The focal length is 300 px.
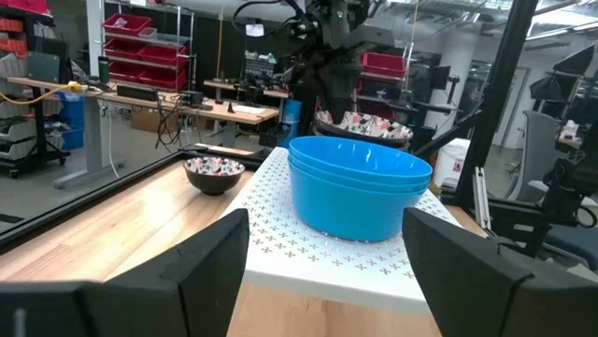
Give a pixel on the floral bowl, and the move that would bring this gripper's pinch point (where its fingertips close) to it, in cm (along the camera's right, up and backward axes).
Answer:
(366,124), offset (8.1, 8.5, -31.4)

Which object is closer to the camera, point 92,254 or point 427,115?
point 92,254

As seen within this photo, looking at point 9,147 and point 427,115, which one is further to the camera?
point 427,115

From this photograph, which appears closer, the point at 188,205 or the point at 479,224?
the point at 188,205

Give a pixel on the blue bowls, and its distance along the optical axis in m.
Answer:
(357, 188), 0.208 m

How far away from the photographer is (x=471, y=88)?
4576 millimetres

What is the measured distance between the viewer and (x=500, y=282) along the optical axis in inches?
2.44

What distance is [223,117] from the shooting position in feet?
6.83

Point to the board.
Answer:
(327, 257)

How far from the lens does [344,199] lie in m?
0.22

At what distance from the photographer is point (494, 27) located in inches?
171.96

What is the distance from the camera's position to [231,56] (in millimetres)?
4210

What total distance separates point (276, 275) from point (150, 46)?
4637mm

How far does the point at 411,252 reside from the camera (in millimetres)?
100

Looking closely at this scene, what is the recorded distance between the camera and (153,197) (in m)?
0.56

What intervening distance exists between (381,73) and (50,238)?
4586 millimetres

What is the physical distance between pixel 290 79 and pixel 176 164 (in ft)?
1.46

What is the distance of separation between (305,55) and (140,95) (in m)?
2.15

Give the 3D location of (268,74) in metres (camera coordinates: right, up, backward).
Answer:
(-0.458, 1.348, -4.212)

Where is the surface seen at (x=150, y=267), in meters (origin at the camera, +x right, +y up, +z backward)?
(-0.032, -0.020, -0.064)
